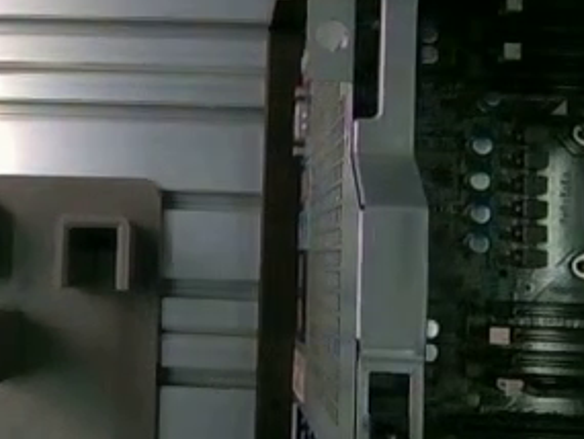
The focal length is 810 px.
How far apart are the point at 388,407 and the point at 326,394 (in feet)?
0.154

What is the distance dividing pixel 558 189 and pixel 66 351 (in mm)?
220

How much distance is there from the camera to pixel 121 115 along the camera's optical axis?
14.33 inches

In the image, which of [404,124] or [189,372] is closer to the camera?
[404,124]

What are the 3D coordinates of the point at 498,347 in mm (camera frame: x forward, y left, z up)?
(348, -83, -52)

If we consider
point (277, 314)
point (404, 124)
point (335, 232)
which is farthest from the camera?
point (277, 314)

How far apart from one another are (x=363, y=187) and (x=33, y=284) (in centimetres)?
20.0

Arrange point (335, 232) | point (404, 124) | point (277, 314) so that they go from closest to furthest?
1. point (404, 124)
2. point (335, 232)
3. point (277, 314)

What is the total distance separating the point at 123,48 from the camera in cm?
36.6

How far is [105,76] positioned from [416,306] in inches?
8.58

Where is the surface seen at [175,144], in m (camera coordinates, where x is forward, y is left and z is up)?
(0.365, 0.053, 0.034)

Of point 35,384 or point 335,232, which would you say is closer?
point 335,232

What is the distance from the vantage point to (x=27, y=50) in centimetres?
36.2

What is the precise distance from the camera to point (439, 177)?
352 millimetres

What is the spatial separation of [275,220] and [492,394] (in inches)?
4.49

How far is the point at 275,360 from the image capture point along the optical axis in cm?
34.7

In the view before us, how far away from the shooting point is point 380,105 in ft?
0.716

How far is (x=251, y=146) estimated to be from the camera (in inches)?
14.51

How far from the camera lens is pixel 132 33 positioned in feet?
1.201

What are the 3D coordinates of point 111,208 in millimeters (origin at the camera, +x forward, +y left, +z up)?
(357, 81, 5)

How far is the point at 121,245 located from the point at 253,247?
0.228 ft

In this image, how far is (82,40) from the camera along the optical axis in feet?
1.195

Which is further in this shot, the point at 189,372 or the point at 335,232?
the point at 189,372
